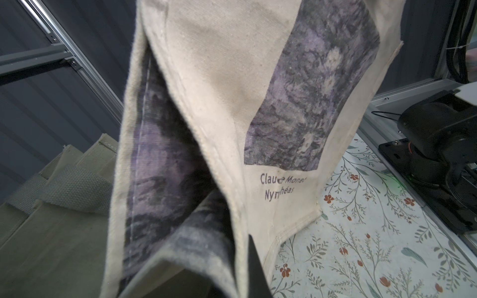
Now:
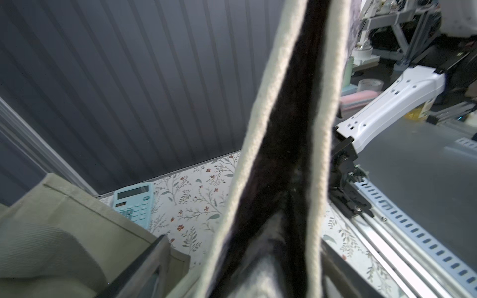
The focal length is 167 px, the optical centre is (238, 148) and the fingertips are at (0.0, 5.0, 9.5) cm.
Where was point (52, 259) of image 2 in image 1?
[100, 202]
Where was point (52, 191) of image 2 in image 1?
[105, 148]
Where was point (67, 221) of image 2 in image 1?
[116, 175]
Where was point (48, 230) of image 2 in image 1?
[94, 177]
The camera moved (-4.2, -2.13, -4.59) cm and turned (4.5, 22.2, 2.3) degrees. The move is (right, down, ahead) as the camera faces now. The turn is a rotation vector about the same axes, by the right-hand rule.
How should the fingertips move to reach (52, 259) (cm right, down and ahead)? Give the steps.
Match in image 1: (100, 202)
Lens distortion: small
Corrected for the turn = (100, 202) rotated by (-4.5, -22.2, -2.3) degrees = (-81, 269)
Disparity in x = -81 - 52 = -133 px
Pixels from centre = -81 - 238 = -319 px
Depth = (focal length * move right - pixels from centre * move ahead) / disparity = (167 * (-4.2) - (-319) * (-4.59)) / (-133) = (-701.4 - 1464.21) / (-133) = -2165.61 / (-133) = 16.3 cm
Right of the camera ≈ -18.2 cm
Down from the camera ≈ 10.2 cm
From the fingertips = (right, down, depth) - fingertips = (-18.2, 10.2, 16.3) - (0.0, 5.0, 9.5) = (-18.2, 5.2, 6.8) cm
Between the fingers? no
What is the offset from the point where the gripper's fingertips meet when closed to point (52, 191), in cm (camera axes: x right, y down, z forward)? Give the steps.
Match in image 1: (105, 148)
Lens distortion: small
Corrected for the turn = (105, 148) rotated by (-4.5, -22.2, -2.3) degrees = (-61, 176)
Disparity in x = -61 - 52 = -113 px
Pixels from centre = -61 - 238 = -299 px
Depth = (focal length * move right - pixels from centre * move ahead) / disparity = (167 * (-4.2) - (-299) * (-4.59)) / (-113) = (-701.4 - 1372.41) / (-113) = -2073.81 / (-113) = 18.4 cm
Right of the camera ≈ -20.6 cm
Down from the camera ≈ 4.4 cm
From the fingertips = (right, down, depth) - fingertips = (-20.6, 4.4, 18.4) - (0.0, 5.0, 9.5) = (-20.6, -0.6, 8.9) cm
Between the fingers? no
